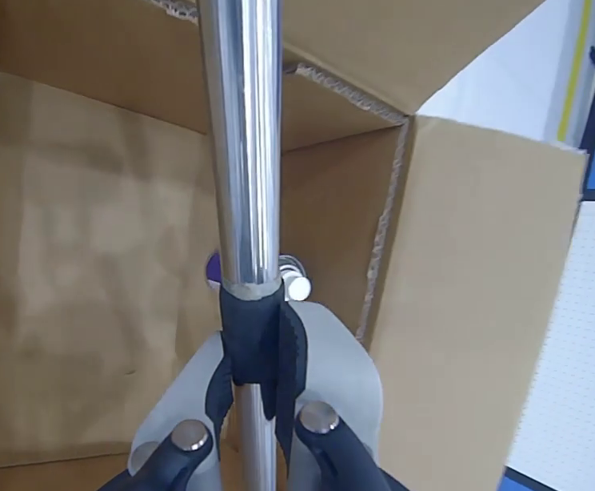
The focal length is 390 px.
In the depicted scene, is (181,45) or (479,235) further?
(479,235)

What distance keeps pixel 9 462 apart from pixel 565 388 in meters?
2.407

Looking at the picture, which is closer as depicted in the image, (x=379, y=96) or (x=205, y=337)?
(x=379, y=96)

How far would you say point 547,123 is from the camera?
2.073 meters

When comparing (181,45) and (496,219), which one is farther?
(496,219)

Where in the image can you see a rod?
(238, 92)

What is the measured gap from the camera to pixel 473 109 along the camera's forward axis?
1600 mm

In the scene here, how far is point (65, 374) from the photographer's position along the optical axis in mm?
272

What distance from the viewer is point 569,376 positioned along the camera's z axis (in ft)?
6.418

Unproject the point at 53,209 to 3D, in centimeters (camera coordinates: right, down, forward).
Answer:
(-17.8, -2.5, 26.7)

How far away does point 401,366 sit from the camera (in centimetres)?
25.8

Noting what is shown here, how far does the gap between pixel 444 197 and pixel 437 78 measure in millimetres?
71

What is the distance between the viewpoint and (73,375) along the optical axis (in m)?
0.277

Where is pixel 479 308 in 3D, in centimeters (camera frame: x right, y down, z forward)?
(12.1, 4.6, 26.6)

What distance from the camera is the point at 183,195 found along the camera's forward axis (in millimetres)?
328

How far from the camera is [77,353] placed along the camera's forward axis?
0.278 m

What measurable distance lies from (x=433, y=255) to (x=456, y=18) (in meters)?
0.131

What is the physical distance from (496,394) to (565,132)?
2.383 meters
